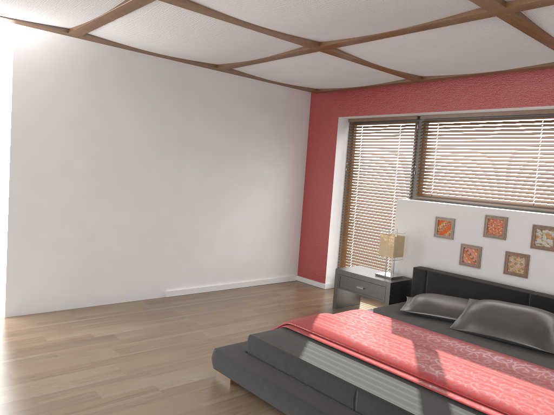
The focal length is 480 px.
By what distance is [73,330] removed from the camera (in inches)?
152

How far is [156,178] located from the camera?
483cm

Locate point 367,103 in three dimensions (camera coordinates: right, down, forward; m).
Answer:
(1.03, -1.18, 5.44)

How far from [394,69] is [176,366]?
306 centimetres

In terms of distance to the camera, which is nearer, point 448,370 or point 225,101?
point 448,370

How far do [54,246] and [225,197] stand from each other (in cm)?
187

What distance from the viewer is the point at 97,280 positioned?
4541 mm

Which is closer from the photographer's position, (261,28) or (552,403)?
(552,403)

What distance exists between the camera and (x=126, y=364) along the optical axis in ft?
10.8

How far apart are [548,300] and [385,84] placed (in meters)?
2.51

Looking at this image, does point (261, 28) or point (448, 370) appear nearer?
point (448, 370)

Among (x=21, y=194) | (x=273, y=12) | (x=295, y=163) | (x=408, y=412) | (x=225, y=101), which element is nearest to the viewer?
(x=408, y=412)

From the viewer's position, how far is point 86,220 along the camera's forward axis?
4.42 metres

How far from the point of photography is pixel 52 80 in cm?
411

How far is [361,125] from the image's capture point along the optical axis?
5806 mm

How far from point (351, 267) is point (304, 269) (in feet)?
3.61

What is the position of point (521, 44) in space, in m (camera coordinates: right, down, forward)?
(1.64, -1.09, 3.21)

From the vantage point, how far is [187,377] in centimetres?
315

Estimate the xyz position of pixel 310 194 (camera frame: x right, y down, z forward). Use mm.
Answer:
(430, -169, 6108)

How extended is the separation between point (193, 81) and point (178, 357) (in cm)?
285

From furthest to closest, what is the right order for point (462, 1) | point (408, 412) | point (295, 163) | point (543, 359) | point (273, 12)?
point (295, 163) → point (543, 359) → point (273, 12) → point (462, 1) → point (408, 412)

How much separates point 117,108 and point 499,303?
3672 mm

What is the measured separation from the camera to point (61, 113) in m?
4.18
